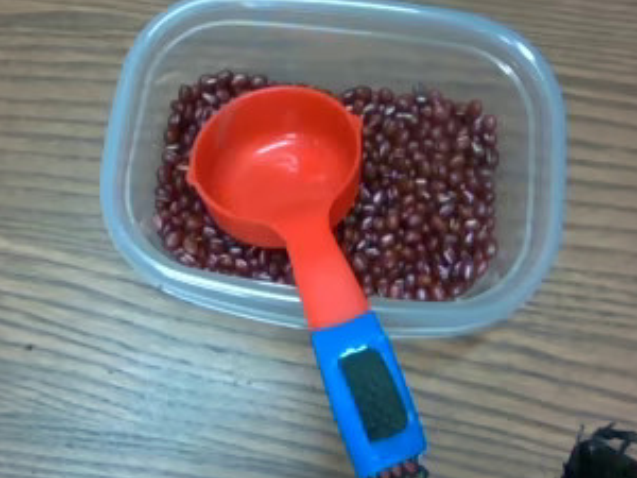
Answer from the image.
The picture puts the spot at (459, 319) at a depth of 235 mm.
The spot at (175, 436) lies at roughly 288 mm from the camera.
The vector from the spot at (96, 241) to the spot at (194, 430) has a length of 94 mm.
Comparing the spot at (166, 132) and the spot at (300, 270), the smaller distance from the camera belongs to the spot at (300, 270).
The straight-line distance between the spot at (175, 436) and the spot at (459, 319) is 131 mm.
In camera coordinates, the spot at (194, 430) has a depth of 289 mm.
